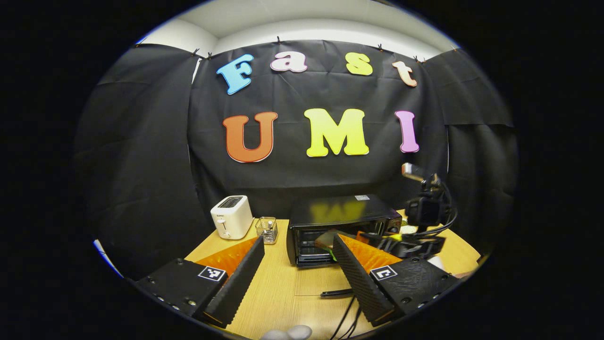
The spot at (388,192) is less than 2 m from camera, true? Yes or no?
Yes
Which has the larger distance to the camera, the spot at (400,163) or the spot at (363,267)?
The spot at (400,163)
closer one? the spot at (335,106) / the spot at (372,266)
The spot at (372,266)
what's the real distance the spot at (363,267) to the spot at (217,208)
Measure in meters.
0.561 m
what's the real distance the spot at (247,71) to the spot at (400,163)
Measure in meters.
1.069 m
